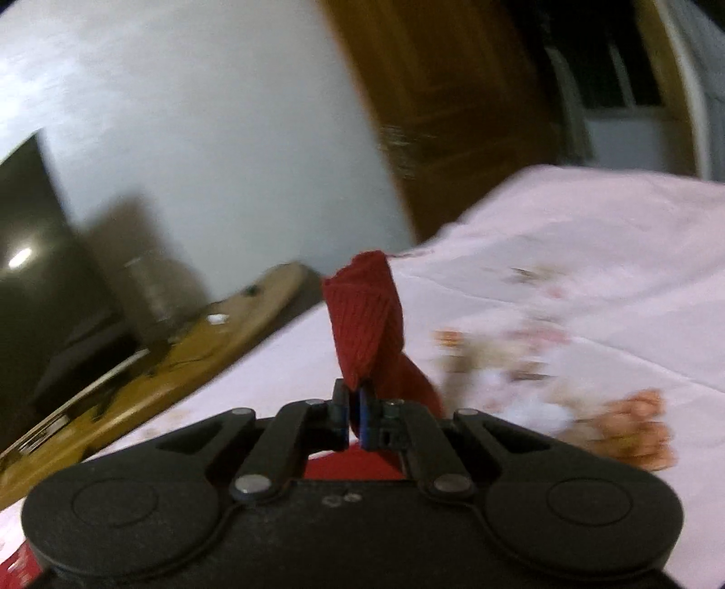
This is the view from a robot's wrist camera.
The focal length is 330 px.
[request] So how far away from us is the spot at (498, 348) in this picture?
[reply] around 10.4in
[request] I need to know if the spot at (367, 34) is closer than 20in to the camera.
[reply] nope
[request] I need to know: is the spot at (430, 176) over 78in from the camera?
[reply] nope
[request] How much distance separates the camera from the spot at (176, 349)?
[reply] around 31.8in
[request] Is the spot at (246, 383) in front of the spot at (403, 188), as seen from the camera?
[reply] yep
[request] Is the spot at (509, 122) less than 20in out from the lens?
[reply] nope
